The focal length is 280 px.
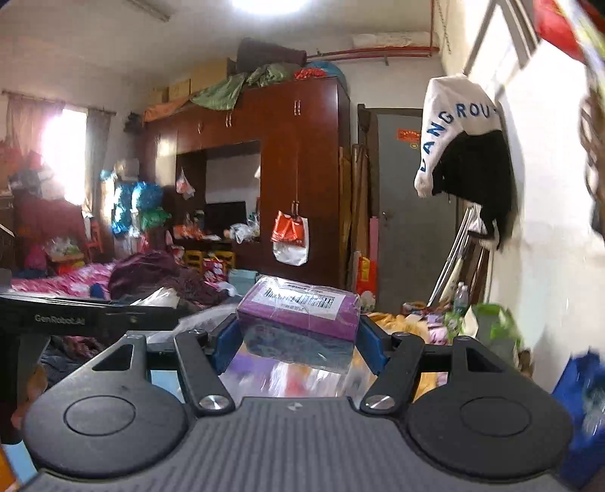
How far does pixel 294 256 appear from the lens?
2515 mm

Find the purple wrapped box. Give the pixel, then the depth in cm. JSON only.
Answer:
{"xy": [299, 310], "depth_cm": 11.8}

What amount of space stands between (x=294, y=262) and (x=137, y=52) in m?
3.30

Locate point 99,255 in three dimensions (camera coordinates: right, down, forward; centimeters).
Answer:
(-248.3, 2.8, 287.1)

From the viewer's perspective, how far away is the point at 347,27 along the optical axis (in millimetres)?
2313

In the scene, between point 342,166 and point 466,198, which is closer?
point 466,198

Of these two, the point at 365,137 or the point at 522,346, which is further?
the point at 365,137

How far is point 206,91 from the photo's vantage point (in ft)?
8.90

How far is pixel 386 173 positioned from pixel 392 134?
39.6 cm

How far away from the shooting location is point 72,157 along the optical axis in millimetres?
2575

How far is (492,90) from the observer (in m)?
1.02

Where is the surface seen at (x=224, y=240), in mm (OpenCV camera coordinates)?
(-782, -130, 2869)

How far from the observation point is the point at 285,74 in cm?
238.2

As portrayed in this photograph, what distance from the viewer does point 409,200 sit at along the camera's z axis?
2451mm

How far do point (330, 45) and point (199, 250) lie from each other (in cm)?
276.0

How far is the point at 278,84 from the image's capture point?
7.976 feet

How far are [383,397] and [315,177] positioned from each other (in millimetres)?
2474
